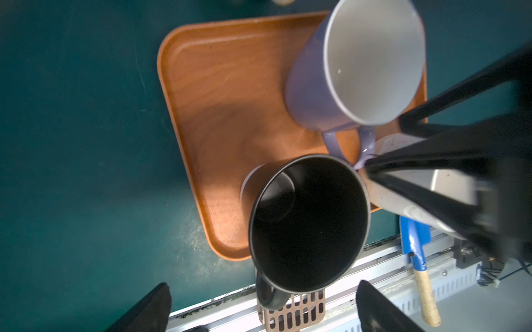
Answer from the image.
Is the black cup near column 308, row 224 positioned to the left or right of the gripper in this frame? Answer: Looks like right.
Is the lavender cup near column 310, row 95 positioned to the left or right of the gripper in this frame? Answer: Looks like right.
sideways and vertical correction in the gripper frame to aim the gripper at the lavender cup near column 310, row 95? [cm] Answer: You'd move 3.7cm right and 7.3cm up.
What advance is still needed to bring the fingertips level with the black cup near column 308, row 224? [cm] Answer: 7.6cm in the pointing direction.
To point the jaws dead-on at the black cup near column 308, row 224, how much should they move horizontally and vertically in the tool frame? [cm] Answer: It's 4.3cm right and 3.4cm down in the gripper's frame.
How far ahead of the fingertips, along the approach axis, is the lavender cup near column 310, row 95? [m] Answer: The lavender cup near column 310, row 95 is 0.096m ahead.
